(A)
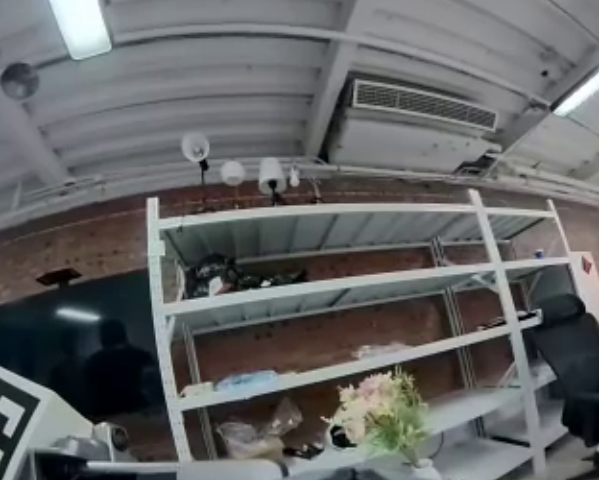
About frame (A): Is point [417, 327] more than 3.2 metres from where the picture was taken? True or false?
False.

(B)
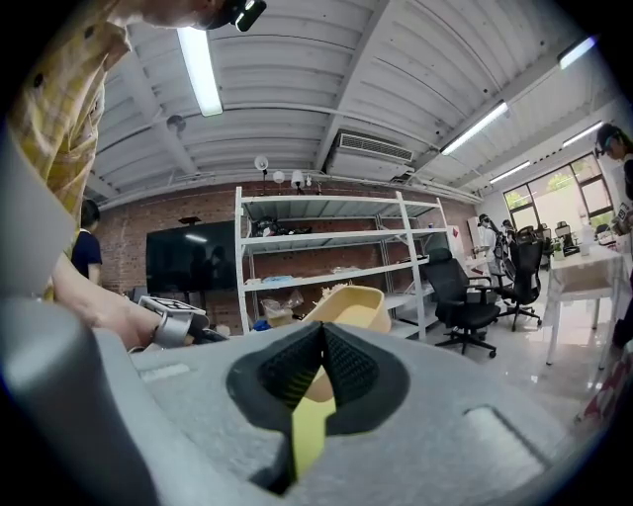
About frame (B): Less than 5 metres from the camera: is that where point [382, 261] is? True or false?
True.

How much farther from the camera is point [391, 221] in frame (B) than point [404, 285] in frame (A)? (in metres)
0.94 metres.

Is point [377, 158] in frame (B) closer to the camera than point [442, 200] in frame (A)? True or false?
True.

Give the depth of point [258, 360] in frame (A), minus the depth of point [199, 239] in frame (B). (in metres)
0.47 metres.

